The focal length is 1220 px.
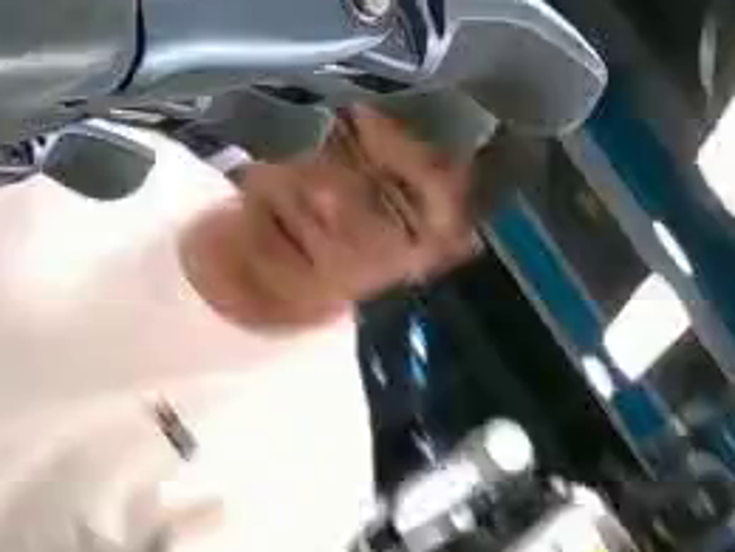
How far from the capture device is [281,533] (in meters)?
0.90

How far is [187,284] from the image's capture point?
3.004ft

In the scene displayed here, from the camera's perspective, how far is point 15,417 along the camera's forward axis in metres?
0.88

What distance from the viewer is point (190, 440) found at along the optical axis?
0.89 meters

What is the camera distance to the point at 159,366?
901 millimetres

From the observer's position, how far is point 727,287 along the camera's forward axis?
3.99 m

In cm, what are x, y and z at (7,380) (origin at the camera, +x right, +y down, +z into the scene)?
(-26.8, 7.8, 88.4)

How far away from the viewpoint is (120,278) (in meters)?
0.91

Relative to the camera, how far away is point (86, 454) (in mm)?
871

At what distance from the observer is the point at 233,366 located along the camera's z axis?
914 mm

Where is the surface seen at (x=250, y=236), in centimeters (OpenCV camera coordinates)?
(-8.6, -2.7, 88.3)
